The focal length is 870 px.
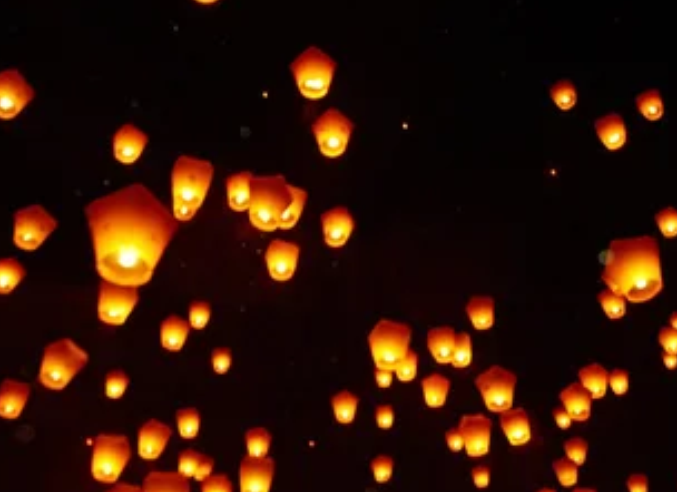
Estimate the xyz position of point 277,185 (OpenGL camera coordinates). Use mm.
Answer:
(-566, 543, -8167)

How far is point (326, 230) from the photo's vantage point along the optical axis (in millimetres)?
9919

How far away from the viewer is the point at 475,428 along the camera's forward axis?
1089cm

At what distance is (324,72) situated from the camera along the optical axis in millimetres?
7849

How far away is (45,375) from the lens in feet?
32.0

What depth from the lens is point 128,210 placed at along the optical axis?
225 inches

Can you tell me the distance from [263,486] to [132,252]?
576 centimetres

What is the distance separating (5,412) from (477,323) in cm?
584

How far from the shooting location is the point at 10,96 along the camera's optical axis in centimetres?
810

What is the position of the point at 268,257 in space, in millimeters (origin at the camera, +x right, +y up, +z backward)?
(-756, -130, -9449)

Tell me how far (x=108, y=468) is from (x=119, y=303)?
2.30 m

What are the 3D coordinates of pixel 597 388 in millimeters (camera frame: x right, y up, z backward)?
(3416, -1880, -11384)

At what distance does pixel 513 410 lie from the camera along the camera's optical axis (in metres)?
10.9

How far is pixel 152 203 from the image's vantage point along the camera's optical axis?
18.8 feet

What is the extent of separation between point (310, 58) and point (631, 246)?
3.33 meters

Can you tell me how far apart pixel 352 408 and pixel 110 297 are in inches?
186

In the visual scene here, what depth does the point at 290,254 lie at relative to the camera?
9.40 m
